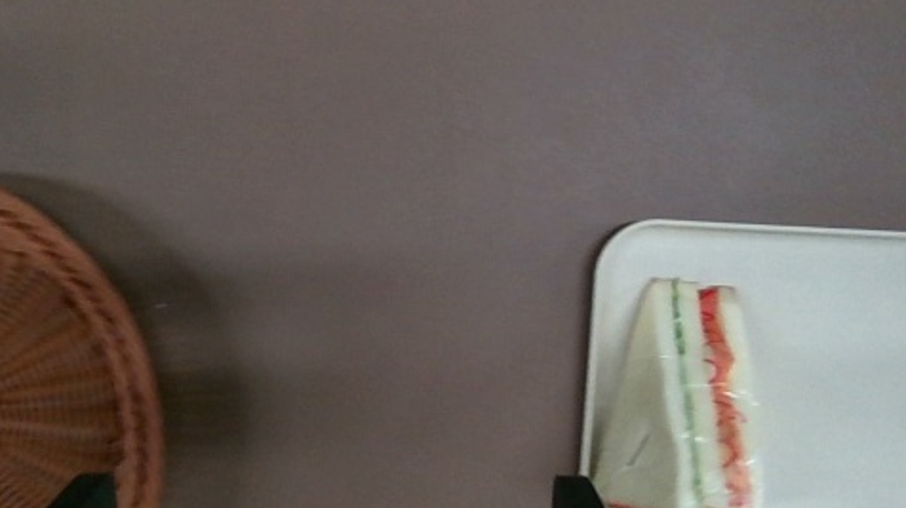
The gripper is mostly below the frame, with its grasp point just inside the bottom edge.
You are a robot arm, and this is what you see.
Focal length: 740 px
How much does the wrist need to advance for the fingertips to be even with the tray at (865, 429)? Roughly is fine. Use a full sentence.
The forward distance from the fingertips along the gripper's axis to the tray at (865, 429) is 25 centimeters.
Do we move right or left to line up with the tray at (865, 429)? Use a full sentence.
To center on the tray at (865, 429), the arm must translate right.
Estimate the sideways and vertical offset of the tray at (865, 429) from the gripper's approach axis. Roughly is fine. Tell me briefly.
Go 29 centimeters right and 10 centimeters down.
